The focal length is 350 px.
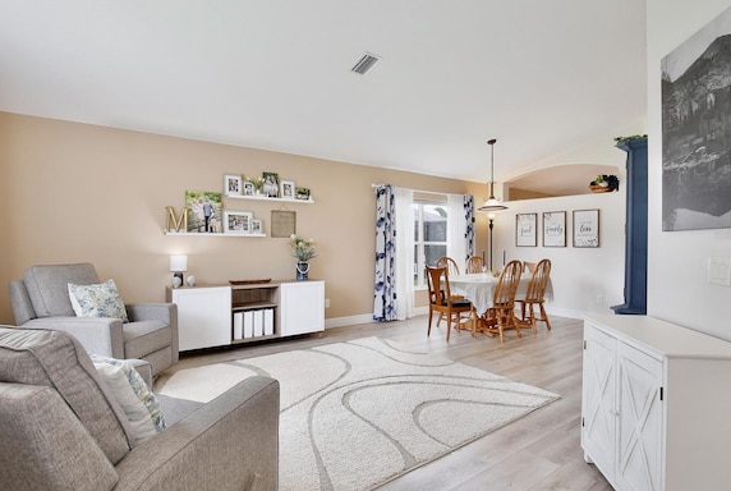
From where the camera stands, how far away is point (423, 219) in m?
6.06

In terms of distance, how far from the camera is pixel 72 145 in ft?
10.8

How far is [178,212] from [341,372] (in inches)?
97.2

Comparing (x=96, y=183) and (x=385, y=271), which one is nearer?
(x=96, y=183)

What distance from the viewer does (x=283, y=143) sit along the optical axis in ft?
14.1

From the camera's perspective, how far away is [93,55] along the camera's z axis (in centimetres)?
248

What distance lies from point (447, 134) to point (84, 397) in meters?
4.50

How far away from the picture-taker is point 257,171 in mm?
4324

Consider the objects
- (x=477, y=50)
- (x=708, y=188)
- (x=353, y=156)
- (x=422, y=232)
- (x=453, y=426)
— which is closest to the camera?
(x=708, y=188)

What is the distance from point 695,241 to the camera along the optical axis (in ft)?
5.58

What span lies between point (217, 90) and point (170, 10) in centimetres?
92

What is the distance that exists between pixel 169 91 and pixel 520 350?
4.38 metres

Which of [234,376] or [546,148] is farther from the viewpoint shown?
[546,148]

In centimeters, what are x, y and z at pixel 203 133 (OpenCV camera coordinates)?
(-180, -124, 383)

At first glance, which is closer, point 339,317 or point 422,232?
point 339,317

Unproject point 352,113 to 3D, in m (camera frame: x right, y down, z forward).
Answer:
(-0.15, -1.43, 3.77)

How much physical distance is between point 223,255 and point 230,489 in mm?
3267

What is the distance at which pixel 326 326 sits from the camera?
4.92 metres

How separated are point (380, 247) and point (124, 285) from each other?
324 cm

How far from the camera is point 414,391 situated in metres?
2.85

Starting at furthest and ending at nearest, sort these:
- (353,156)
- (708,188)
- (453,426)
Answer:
1. (353,156)
2. (453,426)
3. (708,188)

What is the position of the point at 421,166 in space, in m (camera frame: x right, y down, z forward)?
(0.88, -1.26, 5.66)

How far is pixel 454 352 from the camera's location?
3.91m
